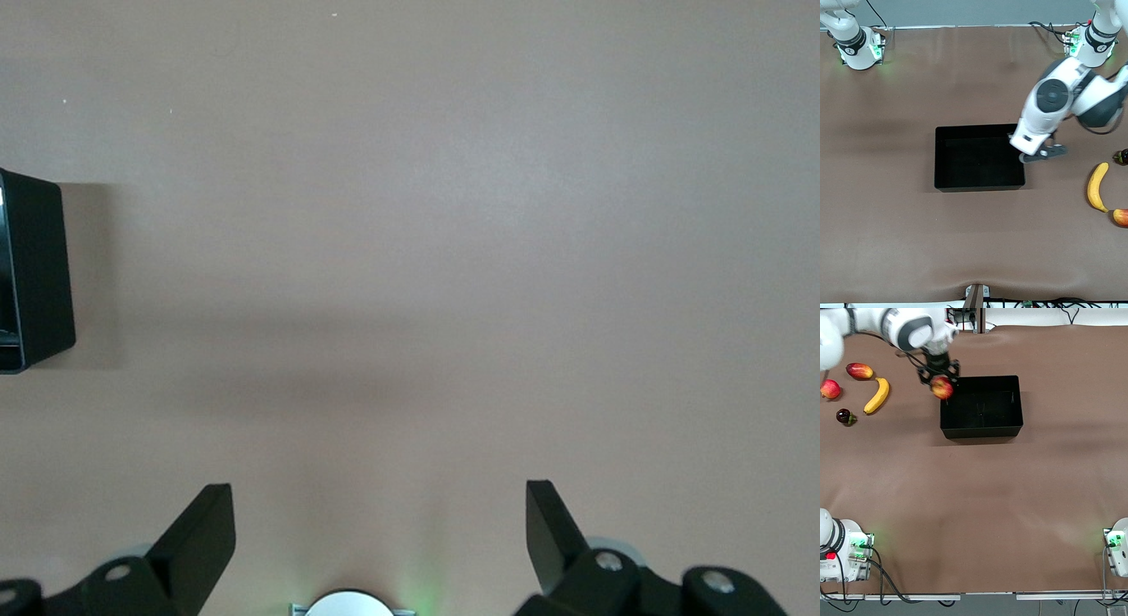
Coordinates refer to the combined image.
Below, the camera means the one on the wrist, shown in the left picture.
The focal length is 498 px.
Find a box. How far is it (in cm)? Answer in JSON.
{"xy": [32, 276], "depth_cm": 59.1}
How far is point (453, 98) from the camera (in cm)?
61.3
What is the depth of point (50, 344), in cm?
62.4
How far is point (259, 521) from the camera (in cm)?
71.3
